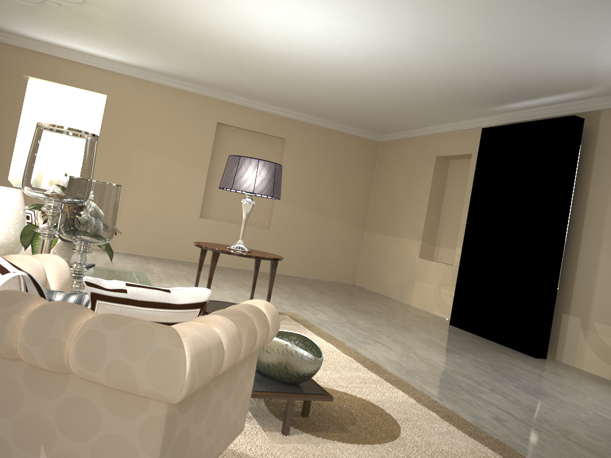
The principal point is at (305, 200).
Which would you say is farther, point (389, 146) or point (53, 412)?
point (389, 146)

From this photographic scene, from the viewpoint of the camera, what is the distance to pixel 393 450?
199 cm

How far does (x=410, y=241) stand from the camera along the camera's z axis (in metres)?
7.01

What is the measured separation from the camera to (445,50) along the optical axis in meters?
4.26

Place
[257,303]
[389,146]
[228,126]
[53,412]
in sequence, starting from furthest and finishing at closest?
[389,146]
[228,126]
[257,303]
[53,412]

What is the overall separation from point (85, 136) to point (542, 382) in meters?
3.32

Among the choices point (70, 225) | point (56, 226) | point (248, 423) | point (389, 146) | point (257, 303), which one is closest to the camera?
point (257, 303)

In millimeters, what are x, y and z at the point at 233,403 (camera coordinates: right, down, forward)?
(-188, 527, 1372)

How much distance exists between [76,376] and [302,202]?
22.2ft

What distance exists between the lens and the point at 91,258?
576 cm

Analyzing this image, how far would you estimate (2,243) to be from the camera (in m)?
2.79

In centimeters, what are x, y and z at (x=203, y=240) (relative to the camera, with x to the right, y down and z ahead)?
(-139, 55, 723)

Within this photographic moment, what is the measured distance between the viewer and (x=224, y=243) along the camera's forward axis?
734 centimetres

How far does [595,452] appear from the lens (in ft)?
7.91

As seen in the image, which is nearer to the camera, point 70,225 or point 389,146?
point 70,225

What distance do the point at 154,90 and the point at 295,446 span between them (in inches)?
232

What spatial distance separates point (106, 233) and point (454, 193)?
206 inches

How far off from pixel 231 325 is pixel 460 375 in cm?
267

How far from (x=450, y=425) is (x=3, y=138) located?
19.7 feet

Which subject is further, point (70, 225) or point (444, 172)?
point (444, 172)

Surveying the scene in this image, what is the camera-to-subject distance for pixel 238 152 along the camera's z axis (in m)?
7.52

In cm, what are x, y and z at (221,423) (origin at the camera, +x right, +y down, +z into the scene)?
(-21, 55, 131)

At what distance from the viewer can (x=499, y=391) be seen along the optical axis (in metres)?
3.19
